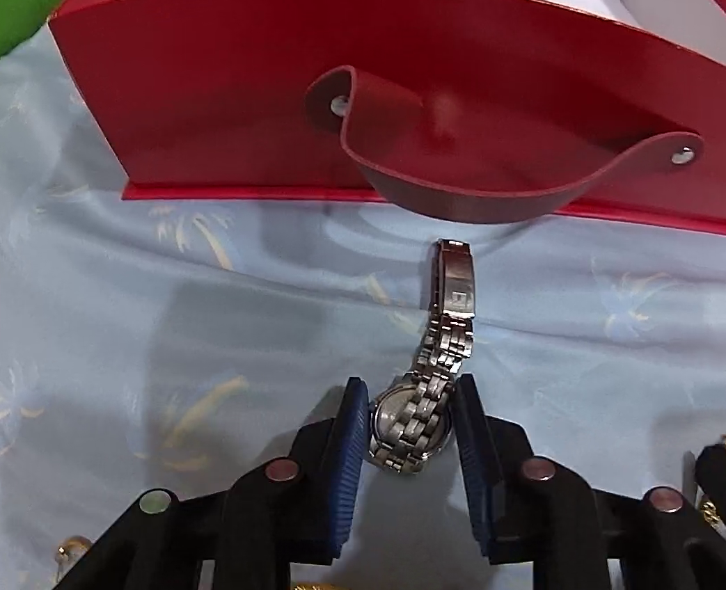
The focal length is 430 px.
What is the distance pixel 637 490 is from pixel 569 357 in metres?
0.06

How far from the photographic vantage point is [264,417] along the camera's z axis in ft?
0.41

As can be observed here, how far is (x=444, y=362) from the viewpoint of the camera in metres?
0.13

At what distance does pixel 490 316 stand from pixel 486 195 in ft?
0.17

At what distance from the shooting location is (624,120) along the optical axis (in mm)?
116

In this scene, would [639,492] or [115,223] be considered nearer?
[639,492]

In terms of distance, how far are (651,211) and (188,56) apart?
0.20 meters

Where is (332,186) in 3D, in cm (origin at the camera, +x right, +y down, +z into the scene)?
(-1.2, -4.2, 16.2)

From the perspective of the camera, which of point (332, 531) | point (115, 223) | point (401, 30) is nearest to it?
point (332, 531)

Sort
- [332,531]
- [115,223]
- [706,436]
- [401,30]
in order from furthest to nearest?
[115,223] > [706,436] > [401,30] > [332,531]

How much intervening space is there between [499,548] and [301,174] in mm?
137

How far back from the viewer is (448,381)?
12.4 cm

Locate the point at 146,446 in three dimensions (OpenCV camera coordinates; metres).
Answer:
(-0.070, 0.048, 0.119)

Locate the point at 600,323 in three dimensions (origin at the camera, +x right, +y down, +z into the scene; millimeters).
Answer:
(88, 11, 142)

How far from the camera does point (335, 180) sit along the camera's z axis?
0.16 m

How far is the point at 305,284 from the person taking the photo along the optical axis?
0.479 feet

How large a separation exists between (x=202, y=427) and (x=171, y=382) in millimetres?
19

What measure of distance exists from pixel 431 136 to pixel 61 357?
0.15 metres

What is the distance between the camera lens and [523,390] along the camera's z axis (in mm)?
130

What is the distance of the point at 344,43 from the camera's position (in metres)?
0.10

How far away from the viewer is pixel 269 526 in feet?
0.21

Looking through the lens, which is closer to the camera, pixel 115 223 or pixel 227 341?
pixel 227 341
